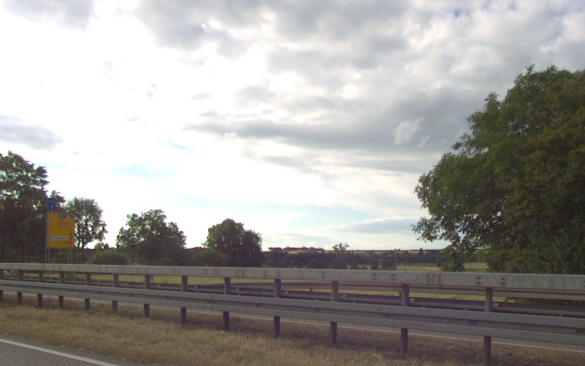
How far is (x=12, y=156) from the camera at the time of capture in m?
48.8

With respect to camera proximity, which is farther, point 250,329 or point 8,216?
point 8,216

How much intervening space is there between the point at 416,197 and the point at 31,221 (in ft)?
99.0

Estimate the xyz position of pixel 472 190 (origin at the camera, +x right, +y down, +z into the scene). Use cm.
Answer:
(742, 35, 2360)

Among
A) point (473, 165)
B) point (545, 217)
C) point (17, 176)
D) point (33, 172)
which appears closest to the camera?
point (545, 217)

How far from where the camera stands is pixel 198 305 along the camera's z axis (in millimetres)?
10970

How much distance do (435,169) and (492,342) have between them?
67.1 feet

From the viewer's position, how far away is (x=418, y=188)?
28.6 m

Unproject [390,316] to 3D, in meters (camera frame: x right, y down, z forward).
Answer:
(1.45, 1.91, 8.27)

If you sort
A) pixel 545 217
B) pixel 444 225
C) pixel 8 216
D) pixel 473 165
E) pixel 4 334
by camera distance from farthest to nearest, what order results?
pixel 8 216
pixel 444 225
pixel 473 165
pixel 545 217
pixel 4 334

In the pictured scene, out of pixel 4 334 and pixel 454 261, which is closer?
pixel 4 334

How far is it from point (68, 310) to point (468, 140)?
20.0 meters

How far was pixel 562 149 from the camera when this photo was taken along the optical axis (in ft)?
61.1

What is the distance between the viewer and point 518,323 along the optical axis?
7.08 m

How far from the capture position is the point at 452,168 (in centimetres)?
2519

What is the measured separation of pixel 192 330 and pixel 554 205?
1309 cm

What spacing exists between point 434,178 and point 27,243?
1257 inches

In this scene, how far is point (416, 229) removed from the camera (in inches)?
1080

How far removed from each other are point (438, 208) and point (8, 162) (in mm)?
39310

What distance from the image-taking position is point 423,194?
1091 inches

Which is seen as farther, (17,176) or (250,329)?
(17,176)

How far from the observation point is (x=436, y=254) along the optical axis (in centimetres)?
2858

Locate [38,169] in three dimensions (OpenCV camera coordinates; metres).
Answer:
(-22.44, -1.04, 50.38)
